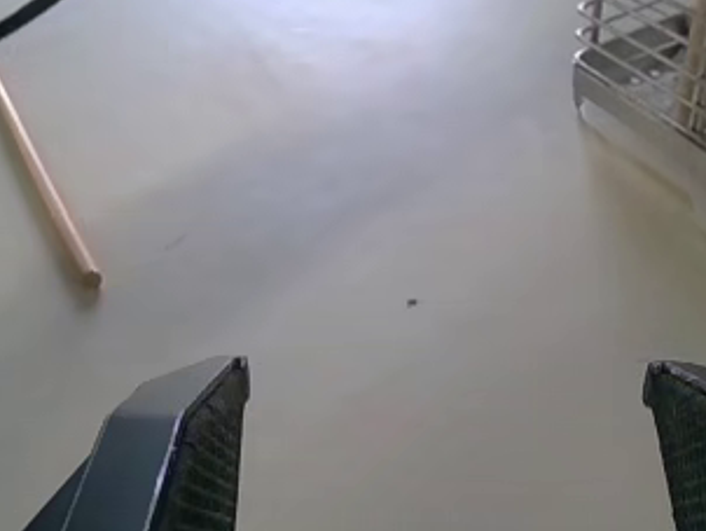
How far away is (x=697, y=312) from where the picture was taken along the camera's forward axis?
0.299m

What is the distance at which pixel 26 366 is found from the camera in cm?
30.5

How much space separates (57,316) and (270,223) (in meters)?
0.085

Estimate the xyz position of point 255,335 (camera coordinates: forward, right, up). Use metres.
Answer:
(0.306, -0.033, -0.024)

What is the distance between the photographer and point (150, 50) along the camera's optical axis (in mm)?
456

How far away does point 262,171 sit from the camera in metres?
0.375

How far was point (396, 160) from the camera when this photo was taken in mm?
375

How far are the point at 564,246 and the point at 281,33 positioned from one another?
0.659 ft

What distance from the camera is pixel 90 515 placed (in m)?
0.068

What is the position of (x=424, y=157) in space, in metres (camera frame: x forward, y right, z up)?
(0.374, 0.028, 0.042)

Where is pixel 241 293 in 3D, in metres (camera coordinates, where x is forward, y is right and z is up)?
(0.322, -0.039, -0.010)

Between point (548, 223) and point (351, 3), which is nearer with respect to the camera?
point (548, 223)

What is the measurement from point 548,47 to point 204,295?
0.207 m

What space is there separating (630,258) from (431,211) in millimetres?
73

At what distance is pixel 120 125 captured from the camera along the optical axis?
0.407 meters

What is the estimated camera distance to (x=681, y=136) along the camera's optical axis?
0.340 meters

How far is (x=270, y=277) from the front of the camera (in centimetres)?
32.8

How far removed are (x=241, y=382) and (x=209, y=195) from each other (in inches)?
10.65

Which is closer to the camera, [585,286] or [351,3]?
[585,286]
